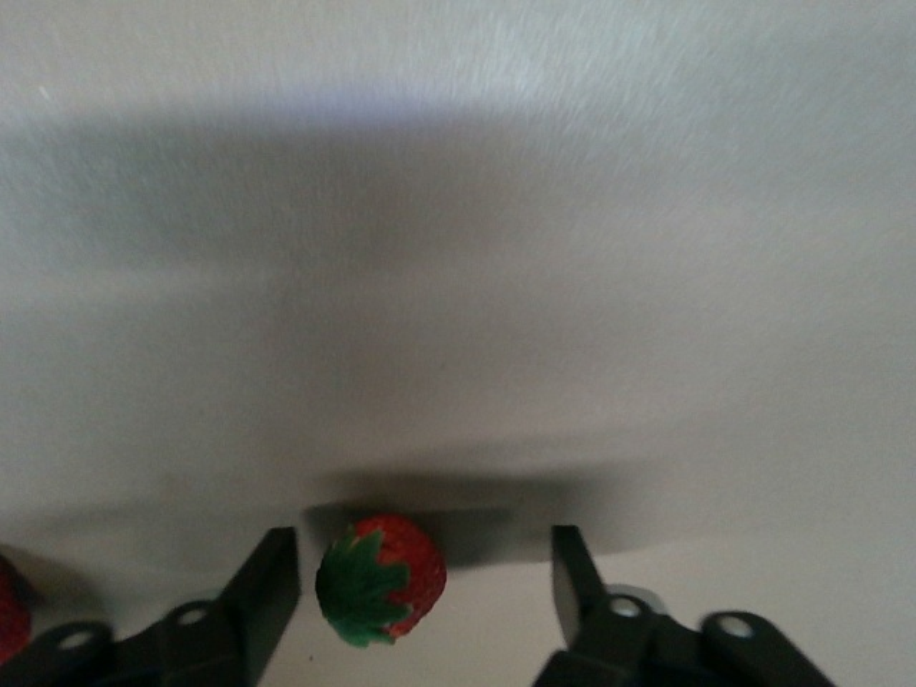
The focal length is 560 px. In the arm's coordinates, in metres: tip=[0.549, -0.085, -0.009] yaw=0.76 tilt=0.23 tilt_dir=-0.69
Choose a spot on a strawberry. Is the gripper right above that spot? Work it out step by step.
Strawberry: at (381, 578)
Going straight down, the gripper lands at: (425, 547)
Error right in the picture ~ -0.010 m
Error up in the picture ~ 0.015 m (measured parallel to the ground, though from here the point appears below the landing spot)
Picture right, in the arm's axes = (cos(yaw), sin(yaw)) = (cos(0.76), sin(0.76)) = (0.725, 0.689)
Picture up, in the arm's axes = (-sin(yaw), cos(yaw)) = (-0.689, 0.725)
Move = error right * picture right + error up * picture up = -0.010 * (0.725, 0.689) + 0.015 * (-0.689, 0.725) = (-0.018, 0.004) m
New position = tip + move = (0.549, -0.085) + (-0.018, 0.004) = (0.531, -0.081) m
Distance to move = sqrt((-0.018)**2 + 0.004**2) = 0.018 m
Lined up (within 0.02 m)? 0.018 < 0.02, so yes
